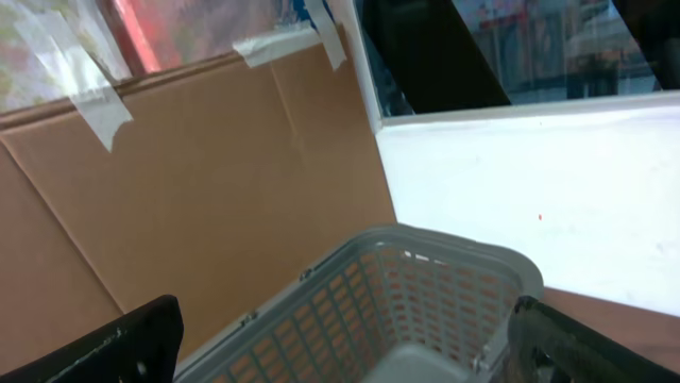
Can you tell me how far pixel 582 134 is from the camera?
555mm

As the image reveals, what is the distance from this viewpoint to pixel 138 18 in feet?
1.511

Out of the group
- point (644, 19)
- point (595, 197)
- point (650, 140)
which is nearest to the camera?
point (644, 19)

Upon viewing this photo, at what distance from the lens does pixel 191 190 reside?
517 mm

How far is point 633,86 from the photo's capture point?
1.665ft

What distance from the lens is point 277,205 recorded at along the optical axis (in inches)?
24.68

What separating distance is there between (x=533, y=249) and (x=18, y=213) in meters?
0.829

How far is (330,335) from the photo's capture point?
54.5cm

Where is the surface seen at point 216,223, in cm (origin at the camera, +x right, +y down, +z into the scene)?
(-20.0, 5.0, 54.7)

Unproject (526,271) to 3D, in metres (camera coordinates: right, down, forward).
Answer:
(0.215, 0.093, 0.400)

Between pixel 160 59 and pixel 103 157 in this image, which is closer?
pixel 103 157

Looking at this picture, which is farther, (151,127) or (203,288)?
(203,288)

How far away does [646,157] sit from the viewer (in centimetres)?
51.6

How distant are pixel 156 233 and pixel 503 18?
2.111ft

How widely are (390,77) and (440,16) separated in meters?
0.167

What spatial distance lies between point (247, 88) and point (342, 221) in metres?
0.334

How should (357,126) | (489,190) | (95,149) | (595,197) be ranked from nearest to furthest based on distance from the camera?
1. (95,149)
2. (595,197)
3. (489,190)
4. (357,126)

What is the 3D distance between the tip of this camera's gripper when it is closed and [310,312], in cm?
44.7

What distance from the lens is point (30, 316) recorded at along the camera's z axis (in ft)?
1.301

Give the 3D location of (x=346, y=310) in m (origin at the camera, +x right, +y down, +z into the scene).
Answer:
(0.007, 0.192, 0.563)

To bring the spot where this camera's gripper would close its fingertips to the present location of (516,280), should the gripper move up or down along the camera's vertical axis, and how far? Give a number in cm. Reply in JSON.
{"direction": "down", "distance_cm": 7.1}

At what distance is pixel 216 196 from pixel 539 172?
1.863 ft

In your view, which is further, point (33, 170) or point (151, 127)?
point (151, 127)

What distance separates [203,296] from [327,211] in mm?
286

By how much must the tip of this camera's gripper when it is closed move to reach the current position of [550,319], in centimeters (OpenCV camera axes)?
(4.8, -0.5, -1.8)

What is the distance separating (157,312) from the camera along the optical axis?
0.276 ft

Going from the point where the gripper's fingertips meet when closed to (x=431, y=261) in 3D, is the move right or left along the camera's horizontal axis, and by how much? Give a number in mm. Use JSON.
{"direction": "right", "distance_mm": 136}
